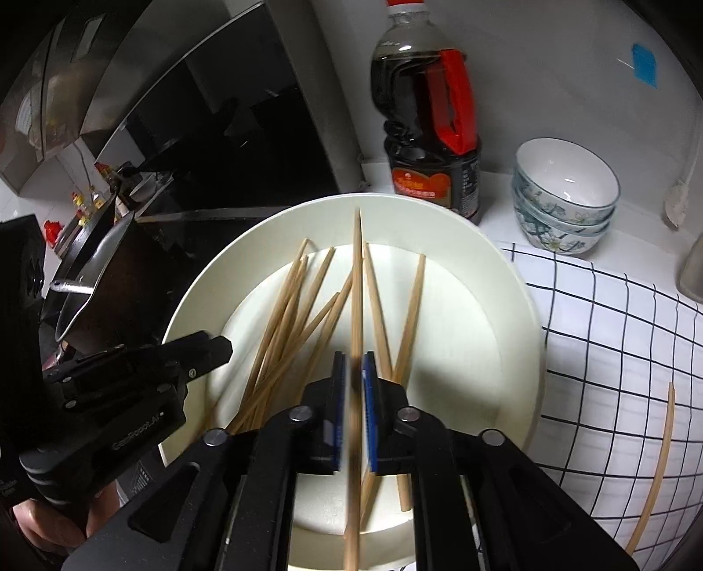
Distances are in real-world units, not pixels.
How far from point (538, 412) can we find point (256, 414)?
0.646 feet

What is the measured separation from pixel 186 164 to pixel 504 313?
20.78 inches

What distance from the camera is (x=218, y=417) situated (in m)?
0.21

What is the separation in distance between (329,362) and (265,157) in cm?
27.9

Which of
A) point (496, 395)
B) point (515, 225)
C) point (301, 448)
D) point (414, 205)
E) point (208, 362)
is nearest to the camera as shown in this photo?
point (301, 448)

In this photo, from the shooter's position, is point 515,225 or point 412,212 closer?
point 412,212

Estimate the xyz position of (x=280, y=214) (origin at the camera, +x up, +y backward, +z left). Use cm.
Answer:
(8.3, -24.7, 7.0)

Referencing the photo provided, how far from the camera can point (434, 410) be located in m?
0.17

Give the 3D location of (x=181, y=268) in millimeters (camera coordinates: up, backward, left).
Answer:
(43, -316, 236)

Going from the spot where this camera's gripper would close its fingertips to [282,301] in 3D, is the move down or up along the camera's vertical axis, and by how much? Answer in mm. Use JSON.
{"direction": "up", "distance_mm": 35}

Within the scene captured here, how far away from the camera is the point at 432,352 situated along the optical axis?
0.20 m

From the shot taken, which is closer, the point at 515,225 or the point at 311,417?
the point at 311,417

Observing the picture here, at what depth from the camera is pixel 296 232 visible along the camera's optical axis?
0.861ft

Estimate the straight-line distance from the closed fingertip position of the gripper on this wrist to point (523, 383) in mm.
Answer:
100

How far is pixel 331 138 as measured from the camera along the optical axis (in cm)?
28.0

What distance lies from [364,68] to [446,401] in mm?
358

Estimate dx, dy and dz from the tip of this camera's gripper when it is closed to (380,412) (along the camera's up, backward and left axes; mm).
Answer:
(0, 47, -8)

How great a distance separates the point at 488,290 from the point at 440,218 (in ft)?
0.22

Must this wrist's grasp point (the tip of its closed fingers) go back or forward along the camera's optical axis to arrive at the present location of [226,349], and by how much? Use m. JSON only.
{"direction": "forward", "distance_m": 0.030}

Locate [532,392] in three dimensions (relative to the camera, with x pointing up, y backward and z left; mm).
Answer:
(-49, -115, -96)

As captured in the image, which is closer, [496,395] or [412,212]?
[496,395]

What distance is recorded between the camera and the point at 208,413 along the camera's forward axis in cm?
21.1

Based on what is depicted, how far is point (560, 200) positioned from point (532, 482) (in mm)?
215

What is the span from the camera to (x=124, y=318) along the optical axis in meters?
0.21

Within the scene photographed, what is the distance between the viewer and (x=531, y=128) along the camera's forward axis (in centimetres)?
21.1

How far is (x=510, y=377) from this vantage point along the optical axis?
152mm

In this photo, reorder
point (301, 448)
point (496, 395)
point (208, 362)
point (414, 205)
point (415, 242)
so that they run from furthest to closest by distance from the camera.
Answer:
point (415, 242)
point (414, 205)
point (496, 395)
point (208, 362)
point (301, 448)
